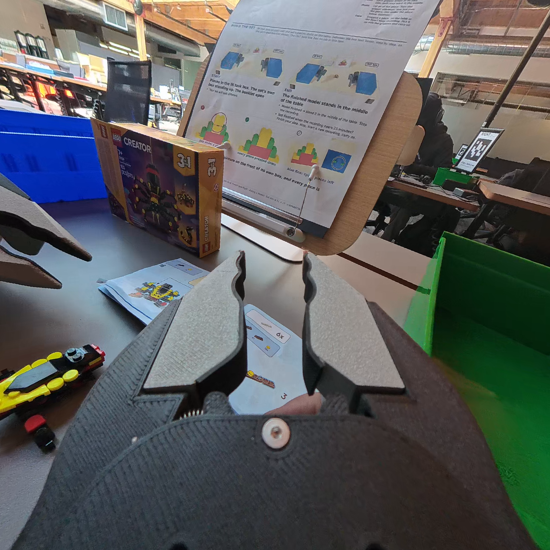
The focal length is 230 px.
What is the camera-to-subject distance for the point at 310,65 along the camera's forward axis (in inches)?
12.16

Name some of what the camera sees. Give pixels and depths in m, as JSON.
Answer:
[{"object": "box", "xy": [160, 187], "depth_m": 0.306}, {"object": "green bin", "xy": [491, 312], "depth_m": 0.318}, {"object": "booklet", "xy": [154, 293], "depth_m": 0.242}, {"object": "model", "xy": [44, 379], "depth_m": 0.149}]

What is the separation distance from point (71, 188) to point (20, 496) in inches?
17.15

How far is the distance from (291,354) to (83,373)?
0.165 metres

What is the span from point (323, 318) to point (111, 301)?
0.245 metres

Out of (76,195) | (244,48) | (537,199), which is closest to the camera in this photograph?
(244,48)

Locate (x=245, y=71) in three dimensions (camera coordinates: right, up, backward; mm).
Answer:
(-44, 300, -341)

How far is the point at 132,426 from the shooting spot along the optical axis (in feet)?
0.178

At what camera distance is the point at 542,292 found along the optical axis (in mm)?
282

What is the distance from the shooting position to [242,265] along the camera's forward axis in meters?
0.123

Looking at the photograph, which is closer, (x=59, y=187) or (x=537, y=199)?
(x=59, y=187)

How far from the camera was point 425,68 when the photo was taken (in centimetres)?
458.8

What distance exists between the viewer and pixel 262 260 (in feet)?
1.190

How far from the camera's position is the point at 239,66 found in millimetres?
344

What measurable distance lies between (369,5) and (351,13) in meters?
0.024

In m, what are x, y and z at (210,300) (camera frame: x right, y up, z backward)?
(-0.026, -0.010, -0.094)

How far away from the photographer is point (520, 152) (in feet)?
14.070

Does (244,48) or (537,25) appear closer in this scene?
(244,48)
